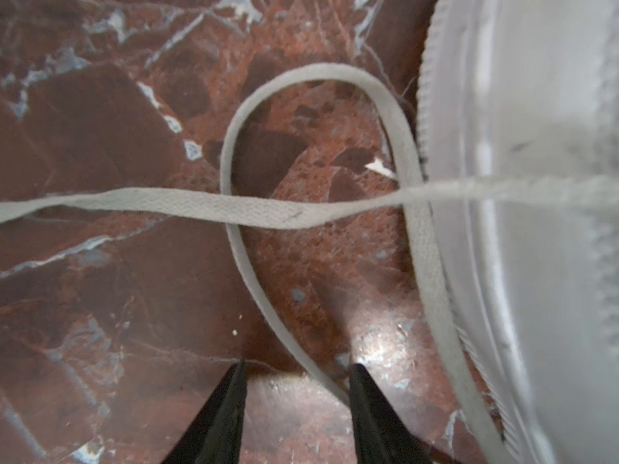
Give me the range from the camera to the surface at (26,50). Answer in inches.
3.0
What distance is the surface at (35,350) from the camera at? Answer in inches.
3.6
Please tell me the depth of the surface at (50,93) as seen from the camera. Answer in inches.
3.1
I'd like the distance from the camera to the surface at (190,29). Answer in inches.
3.1
